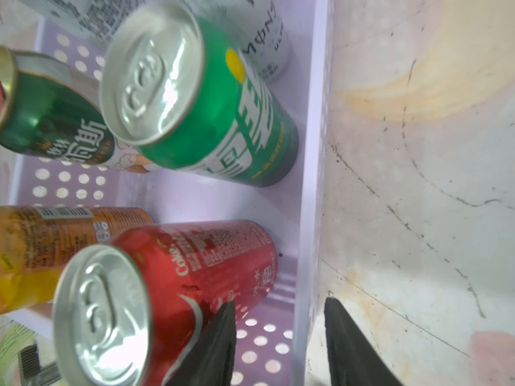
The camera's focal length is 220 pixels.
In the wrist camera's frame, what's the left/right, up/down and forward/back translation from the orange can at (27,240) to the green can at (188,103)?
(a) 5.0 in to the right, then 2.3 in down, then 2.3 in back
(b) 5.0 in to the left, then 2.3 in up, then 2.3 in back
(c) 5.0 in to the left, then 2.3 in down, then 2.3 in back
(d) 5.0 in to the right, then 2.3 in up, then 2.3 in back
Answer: (d)
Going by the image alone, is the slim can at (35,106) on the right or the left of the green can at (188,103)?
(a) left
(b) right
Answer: (a)
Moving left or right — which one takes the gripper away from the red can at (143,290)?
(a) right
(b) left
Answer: (a)
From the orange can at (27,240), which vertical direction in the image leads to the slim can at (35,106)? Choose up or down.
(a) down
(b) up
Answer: (b)
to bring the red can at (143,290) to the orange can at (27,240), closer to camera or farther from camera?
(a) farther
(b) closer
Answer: (a)
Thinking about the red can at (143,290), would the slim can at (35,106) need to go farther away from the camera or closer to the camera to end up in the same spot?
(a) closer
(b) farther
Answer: (a)
